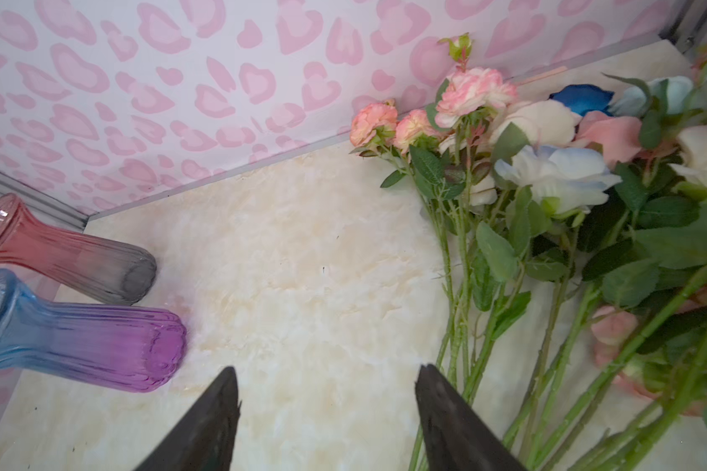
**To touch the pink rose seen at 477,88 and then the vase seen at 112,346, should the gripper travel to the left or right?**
Left

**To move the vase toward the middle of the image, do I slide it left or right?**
Right

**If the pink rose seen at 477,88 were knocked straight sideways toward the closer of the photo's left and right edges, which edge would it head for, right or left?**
Right

